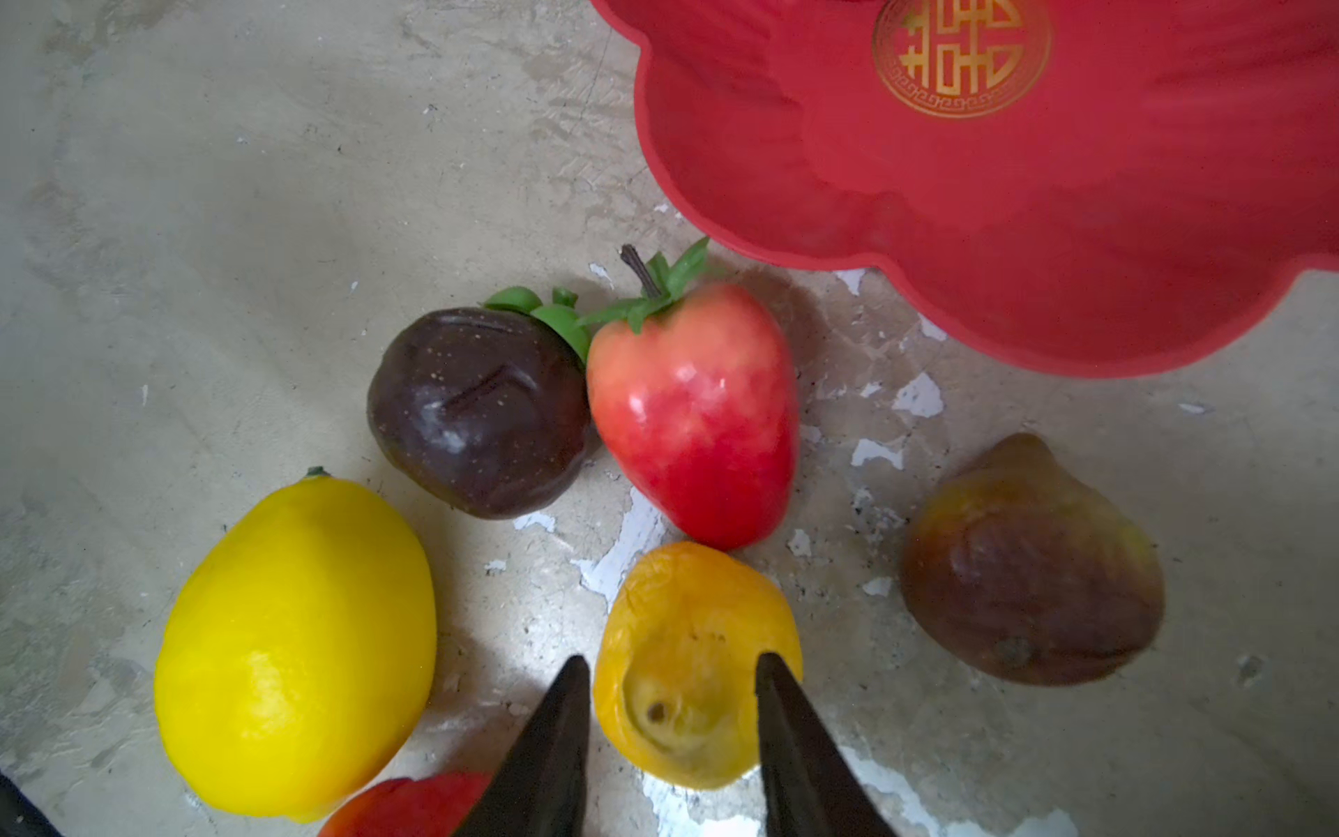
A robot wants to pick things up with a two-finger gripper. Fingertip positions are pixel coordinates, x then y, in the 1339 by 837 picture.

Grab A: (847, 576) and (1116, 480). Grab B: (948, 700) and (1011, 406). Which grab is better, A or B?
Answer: A

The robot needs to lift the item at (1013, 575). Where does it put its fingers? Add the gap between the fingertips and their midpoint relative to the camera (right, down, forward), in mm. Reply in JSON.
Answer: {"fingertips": [[824, 578], [1159, 529]], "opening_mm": 89, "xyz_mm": [89, 36, 132]}

